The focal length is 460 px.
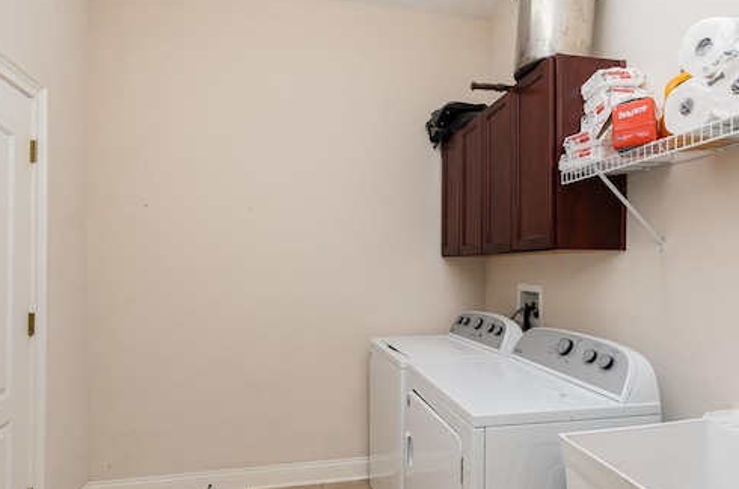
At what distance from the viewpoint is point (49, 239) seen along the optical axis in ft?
7.18

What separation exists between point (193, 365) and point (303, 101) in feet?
5.51

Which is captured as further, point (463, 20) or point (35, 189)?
point (463, 20)

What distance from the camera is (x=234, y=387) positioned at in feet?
9.05

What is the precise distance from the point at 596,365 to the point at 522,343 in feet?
1.71

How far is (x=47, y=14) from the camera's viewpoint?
2.18 metres

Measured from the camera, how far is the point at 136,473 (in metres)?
2.65

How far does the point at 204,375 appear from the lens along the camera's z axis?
273cm

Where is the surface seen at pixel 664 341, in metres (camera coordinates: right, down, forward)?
(1.03, 0.34, 1.55)

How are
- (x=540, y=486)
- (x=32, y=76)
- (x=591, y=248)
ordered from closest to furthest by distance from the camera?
(x=540, y=486) < (x=591, y=248) < (x=32, y=76)

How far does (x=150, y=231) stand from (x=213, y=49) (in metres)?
1.12

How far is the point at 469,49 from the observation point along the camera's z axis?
3067 millimetres

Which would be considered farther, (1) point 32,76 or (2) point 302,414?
(2) point 302,414

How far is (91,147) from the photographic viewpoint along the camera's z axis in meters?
2.65

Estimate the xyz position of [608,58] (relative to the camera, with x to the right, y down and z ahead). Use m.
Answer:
(1.00, -0.78, 1.88)

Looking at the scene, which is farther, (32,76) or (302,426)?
(302,426)

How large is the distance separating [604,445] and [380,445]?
4.90 feet

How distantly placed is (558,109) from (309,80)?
1.65 meters

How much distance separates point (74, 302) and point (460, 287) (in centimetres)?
217

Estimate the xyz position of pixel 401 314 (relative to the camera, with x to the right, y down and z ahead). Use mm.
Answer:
(212, 446, 2934)

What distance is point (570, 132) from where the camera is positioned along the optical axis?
1709mm

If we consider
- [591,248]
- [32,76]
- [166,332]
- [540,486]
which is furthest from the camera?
[166,332]

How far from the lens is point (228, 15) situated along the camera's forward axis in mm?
2803
